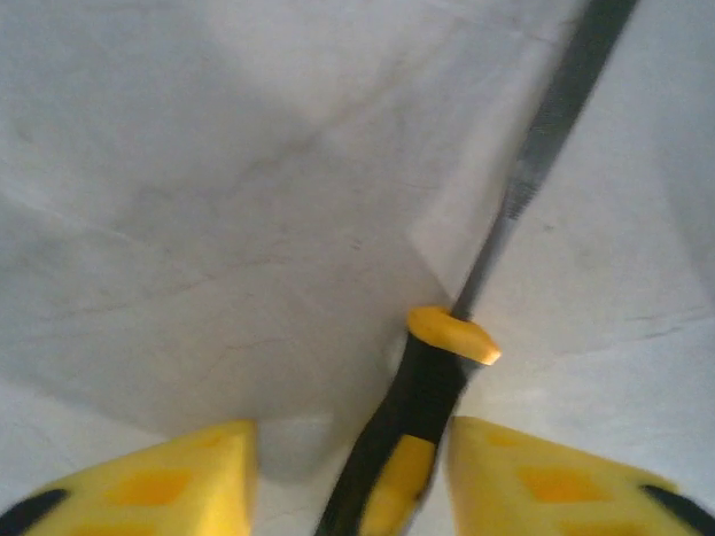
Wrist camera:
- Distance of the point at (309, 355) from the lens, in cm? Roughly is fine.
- 9 centimetres
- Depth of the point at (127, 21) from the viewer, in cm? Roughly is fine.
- 7 centimetres
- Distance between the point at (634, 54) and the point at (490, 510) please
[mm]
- 80 millimetres
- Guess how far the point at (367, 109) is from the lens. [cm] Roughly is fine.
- 8 centimetres
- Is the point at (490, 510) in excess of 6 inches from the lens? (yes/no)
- no
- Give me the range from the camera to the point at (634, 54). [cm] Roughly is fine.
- 8 centimetres
